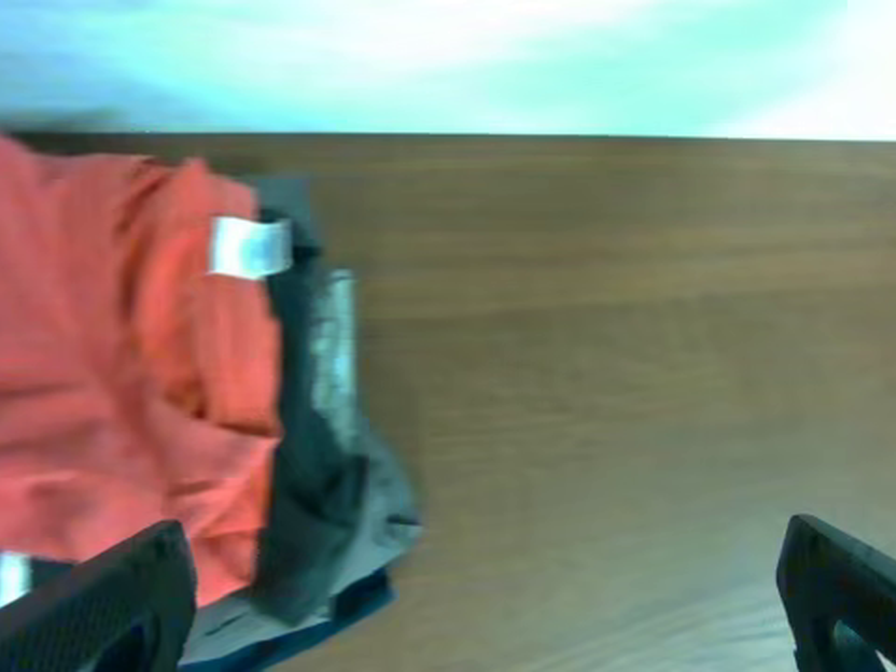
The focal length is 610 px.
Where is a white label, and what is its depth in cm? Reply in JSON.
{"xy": [251, 243], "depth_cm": 30.5}
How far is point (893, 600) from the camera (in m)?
0.069
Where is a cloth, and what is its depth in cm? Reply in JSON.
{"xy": [84, 361], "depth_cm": 28.0}
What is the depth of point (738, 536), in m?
0.459
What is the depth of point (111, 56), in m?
0.349
